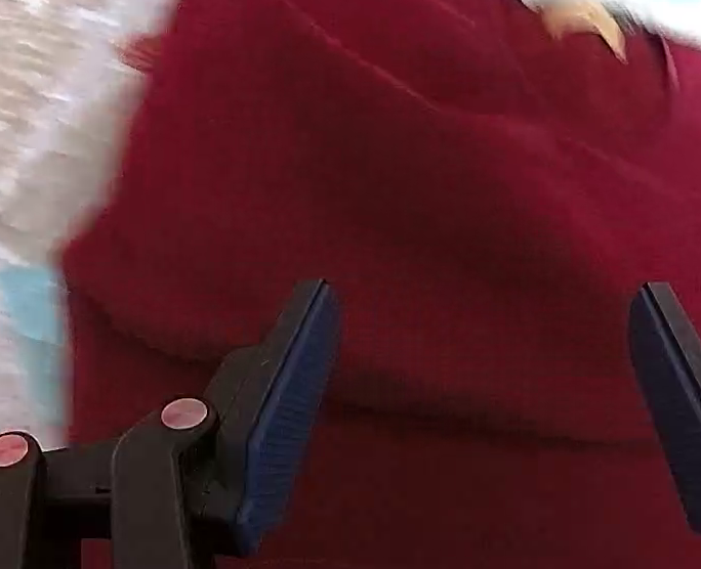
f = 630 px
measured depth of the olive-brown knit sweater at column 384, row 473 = Not in view.
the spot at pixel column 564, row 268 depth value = 8.5 inches.
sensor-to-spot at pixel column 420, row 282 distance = 8.0 inches.
